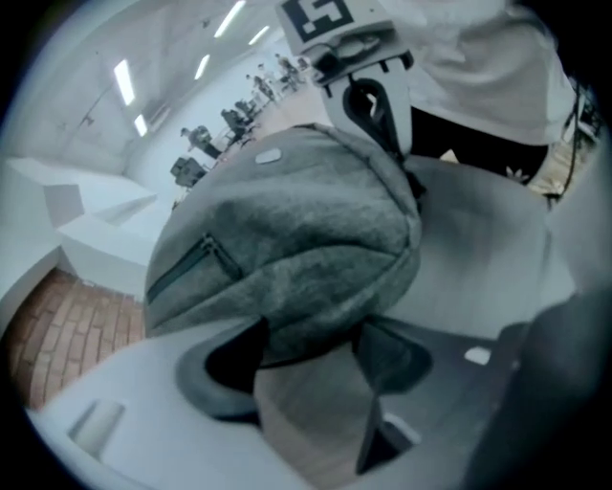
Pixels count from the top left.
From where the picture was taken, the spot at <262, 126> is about 293 cm away.
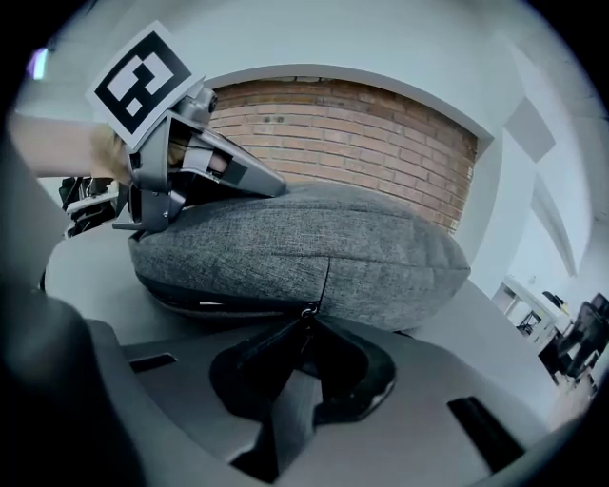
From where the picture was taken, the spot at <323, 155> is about 60 cm away.
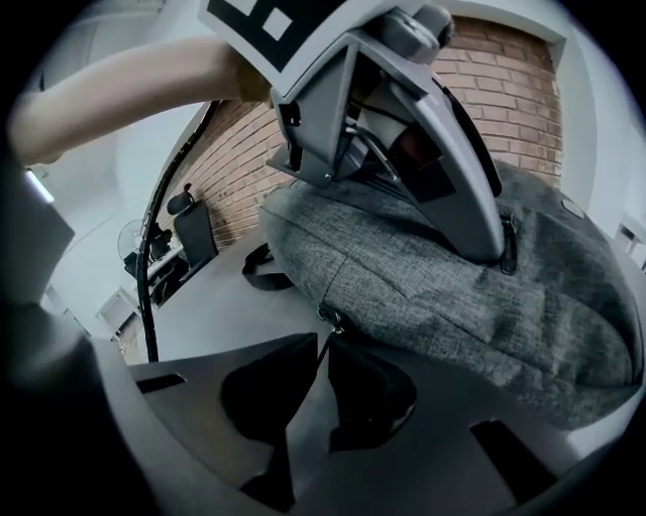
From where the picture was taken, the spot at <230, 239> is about 114 cm away.
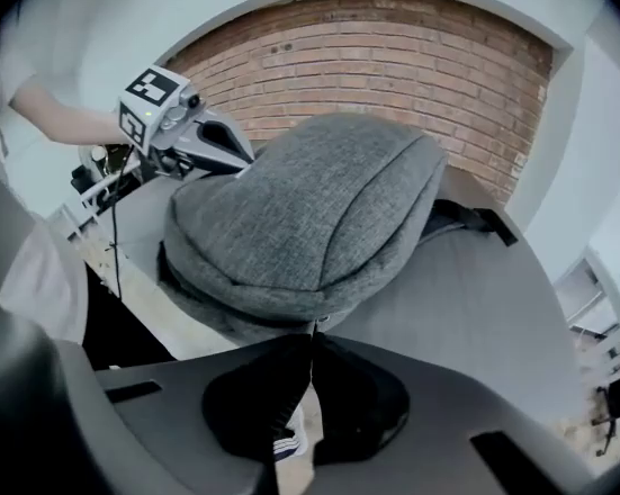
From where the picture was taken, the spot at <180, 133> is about 16 cm away.
